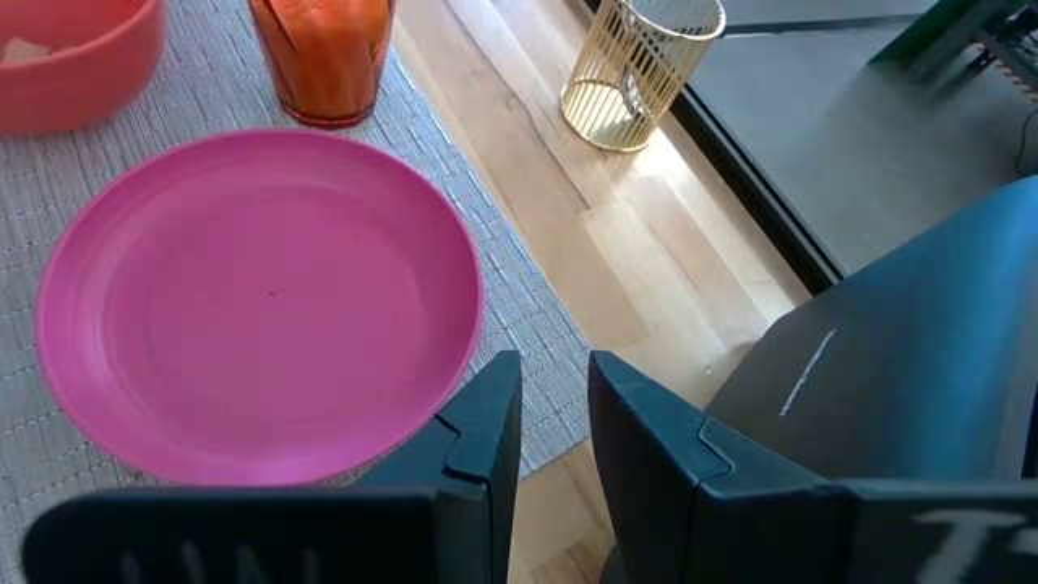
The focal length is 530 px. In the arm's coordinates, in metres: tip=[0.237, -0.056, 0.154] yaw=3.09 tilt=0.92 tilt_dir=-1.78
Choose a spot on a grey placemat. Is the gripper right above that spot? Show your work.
Grey placemat: at (206, 98)
Where the gripper would land: (466, 507)
Offset right in the image: about -0.178 m
Offset up in the image: about 0.231 m
Image right, in the arm's axes = (cos(yaw), sin(yaw)) = (cos(3.09), sin(3.09)) = (-0.999, 0.052)
Image up, in the arm's axes = (-sin(yaw), cos(yaw)) = (-0.052, -0.999)
Move = offset right * image right + offset up * image up = -0.178 * (-0.999, 0.052) + 0.231 * (-0.052, -0.999) = (0.166, -0.240) m
Goal = tip + move = (0.237, -0.056) + (0.166, -0.240) = (0.403, -0.296) m
Length of the move = sqrt(0.166^2 + (-0.240)^2) = 0.292 m
Lined up (within 0.02 m)? 0.292 >= 0.02, so no
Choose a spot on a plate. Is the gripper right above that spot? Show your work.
Plate: at (261, 299)
Where the gripper would land: (466, 507)
Offset right in the image: about -0.112 m
Offset up in the image: about 0.094 m
Image right, in the arm's axes = (cos(yaw), sin(yaw)) = (cos(3.09), sin(3.09)) = (-0.999, 0.052)
Image up, in the arm's axes = (-sin(yaw), cos(yaw)) = (-0.052, -0.999)
Move = offset right * image right + offset up * image up = -0.112 * (-0.999, 0.052) + 0.094 * (-0.052, -0.999) = (0.107, -0.100) m
Goal = tip + move = (0.237, -0.056) + (0.107, -0.100) = (0.344, -0.156) m
Length of the move = sqrt(0.107^2 + (-0.100)^2) = 0.146 m
Lined up (within 0.02 m)? 0.146 >= 0.02, so no
